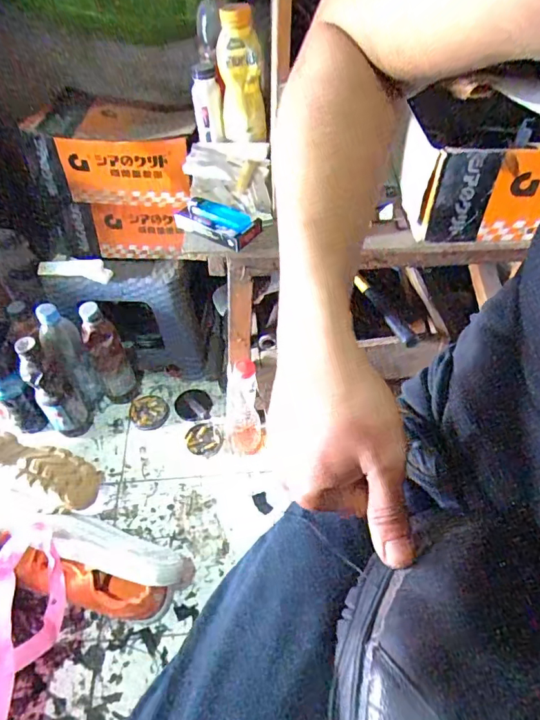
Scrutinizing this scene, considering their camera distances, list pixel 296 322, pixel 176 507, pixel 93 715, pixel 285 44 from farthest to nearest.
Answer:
1. pixel 176 507
2. pixel 93 715
3. pixel 285 44
4. pixel 296 322

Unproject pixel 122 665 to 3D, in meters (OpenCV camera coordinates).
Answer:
(-0.208, 0.432, 0.685)

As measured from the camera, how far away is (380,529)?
0.270 m

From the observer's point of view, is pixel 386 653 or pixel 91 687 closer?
pixel 386 653

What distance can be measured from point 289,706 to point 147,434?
722mm

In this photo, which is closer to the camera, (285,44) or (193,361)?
(285,44)

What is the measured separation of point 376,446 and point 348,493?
3.8 cm

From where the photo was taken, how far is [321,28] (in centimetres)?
33.0

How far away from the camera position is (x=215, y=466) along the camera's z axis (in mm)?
886

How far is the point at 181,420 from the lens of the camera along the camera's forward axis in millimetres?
939

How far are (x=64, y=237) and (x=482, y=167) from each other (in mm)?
663

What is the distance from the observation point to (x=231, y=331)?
72.9 centimetres

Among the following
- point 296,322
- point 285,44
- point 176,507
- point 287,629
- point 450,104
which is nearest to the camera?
point 287,629

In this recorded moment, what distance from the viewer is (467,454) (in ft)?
1.061

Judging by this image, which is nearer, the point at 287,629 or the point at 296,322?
the point at 287,629

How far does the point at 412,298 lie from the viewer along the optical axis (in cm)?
75.1

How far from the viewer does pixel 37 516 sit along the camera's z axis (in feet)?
2.536

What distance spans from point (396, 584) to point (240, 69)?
24.89 inches

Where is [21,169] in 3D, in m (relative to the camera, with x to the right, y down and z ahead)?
(-0.372, -0.285, 0.726)

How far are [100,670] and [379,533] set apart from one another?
0.611 meters

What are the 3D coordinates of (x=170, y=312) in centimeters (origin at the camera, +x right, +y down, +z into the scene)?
(-18.7, -8.9, 91.0)

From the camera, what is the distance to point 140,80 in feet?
2.483

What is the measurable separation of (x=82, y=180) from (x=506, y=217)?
0.606 metres
